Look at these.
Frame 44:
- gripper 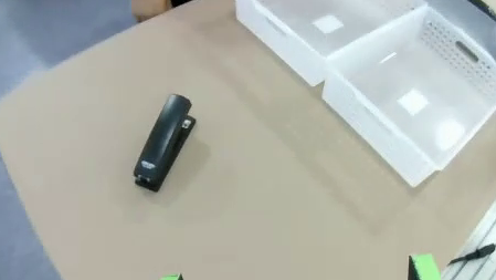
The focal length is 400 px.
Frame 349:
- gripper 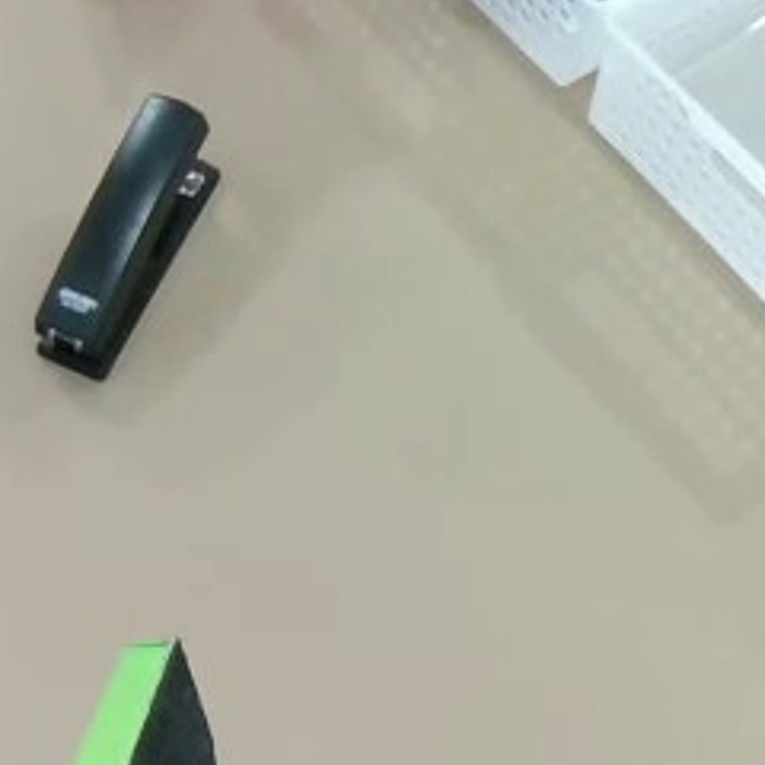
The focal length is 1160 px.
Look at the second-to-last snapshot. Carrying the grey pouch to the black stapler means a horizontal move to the left in the frame.
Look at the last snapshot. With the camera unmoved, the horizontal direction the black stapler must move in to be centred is right.
